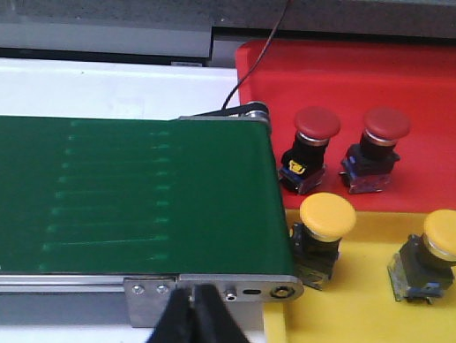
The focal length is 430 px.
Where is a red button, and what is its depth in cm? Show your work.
Location: (317, 123)
Edges: (295, 122), (340, 122)
Size in the image = 340 - 295 = 45 px
Physical size ~ 3.6 cm
Distance = focal length * physical size / size in the image = 430 * 3.6 / 45 = 34.4 cm
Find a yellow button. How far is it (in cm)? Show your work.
Location: (327, 214)
Edges: (312, 195), (344, 234)
Size in the image = sqrt((344 - 312)**2 + (234 - 195)**2) = 50 px
Physical size ~ 3.5 cm
Distance = focal length * physical size / size in the image = 430 * 3.5 / 50 = 30.1 cm
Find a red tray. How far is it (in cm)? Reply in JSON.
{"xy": [429, 81], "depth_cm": 52.9}
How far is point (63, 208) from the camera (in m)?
0.30
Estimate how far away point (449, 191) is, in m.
0.42
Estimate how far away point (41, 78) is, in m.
0.52
